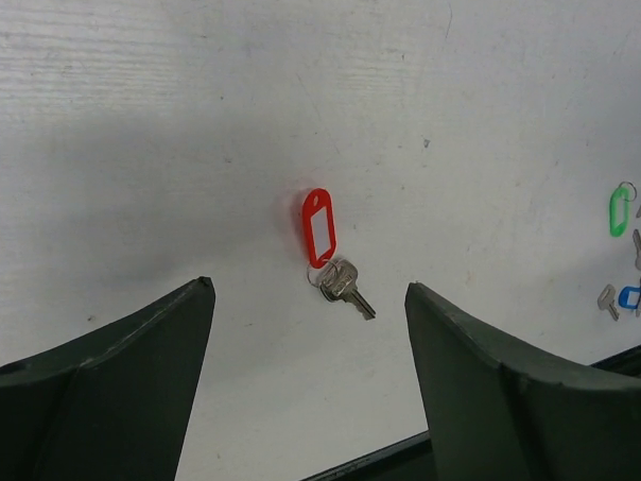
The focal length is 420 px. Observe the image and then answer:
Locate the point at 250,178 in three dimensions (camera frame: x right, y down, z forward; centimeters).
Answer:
(-3.5, -3.1, 21.2)

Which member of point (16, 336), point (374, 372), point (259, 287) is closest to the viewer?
point (16, 336)

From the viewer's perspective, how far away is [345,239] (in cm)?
24.7

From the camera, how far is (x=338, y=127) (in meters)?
0.23

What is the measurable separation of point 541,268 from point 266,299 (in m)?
0.24

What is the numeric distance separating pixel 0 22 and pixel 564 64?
0.33 m

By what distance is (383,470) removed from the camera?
317 mm

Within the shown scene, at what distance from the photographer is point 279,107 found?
0.21 metres

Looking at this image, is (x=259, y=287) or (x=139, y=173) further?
(x=259, y=287)

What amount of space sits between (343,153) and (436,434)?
0.16 m

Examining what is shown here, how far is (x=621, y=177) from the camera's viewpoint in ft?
1.19

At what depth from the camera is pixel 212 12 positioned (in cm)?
18.4

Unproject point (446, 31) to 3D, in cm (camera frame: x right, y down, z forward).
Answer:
(7.4, -12.2, 24.2)

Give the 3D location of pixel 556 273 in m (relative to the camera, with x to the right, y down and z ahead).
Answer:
(0.203, 0.028, 0.355)

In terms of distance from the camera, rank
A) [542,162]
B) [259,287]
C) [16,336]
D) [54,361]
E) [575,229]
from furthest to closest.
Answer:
[575,229]
[542,162]
[259,287]
[16,336]
[54,361]

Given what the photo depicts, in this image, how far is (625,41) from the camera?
0.32 m

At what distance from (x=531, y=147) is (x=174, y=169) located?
248 millimetres

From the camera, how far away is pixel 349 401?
0.28m

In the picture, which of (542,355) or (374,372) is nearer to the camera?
(542,355)

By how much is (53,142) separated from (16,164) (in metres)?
0.02

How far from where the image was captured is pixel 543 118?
29.8 cm

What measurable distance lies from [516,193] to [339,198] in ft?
0.49
